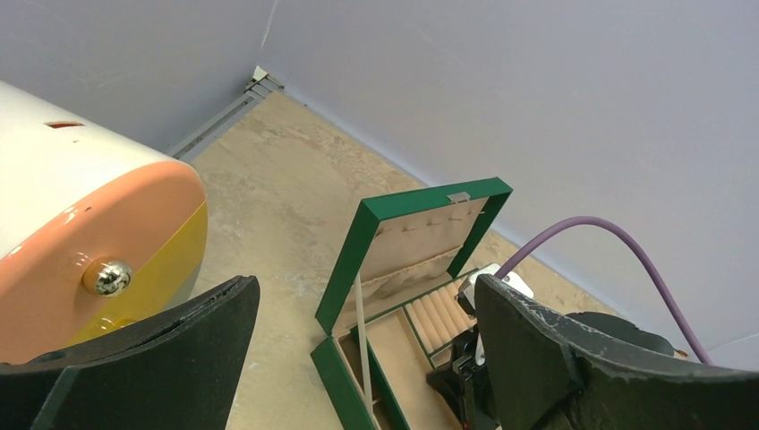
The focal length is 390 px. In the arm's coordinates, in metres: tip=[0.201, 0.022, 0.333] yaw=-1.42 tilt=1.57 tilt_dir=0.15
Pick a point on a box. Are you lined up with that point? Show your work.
Box: at (417, 230)
Going straight down, the gripper lands: below the picture
Offset right in the picture ~ 0.134 m
Offset up in the picture ~ 0.197 m
Picture right, in the arm's axes = (cos(yaw), sin(yaw)) = (cos(-1.42), sin(-1.42)) = (0.150, -0.989)
Picture up, in the arm's axes = (-sin(yaw), cos(yaw)) = (0.989, 0.150)
Move = offset right * picture right + offset up * picture up = 0.134 * (0.150, -0.989) + 0.197 * (0.989, 0.150) = (0.215, -0.103) m
New position = tip + move = (0.201, 0.022) + (0.215, -0.103) = (0.416, -0.081) m
Length of the move = sqrt(0.215**2 + (-0.103)**2) = 0.238 m
Lined up (within 0.02 m)? 0.238 >= 0.02, so no
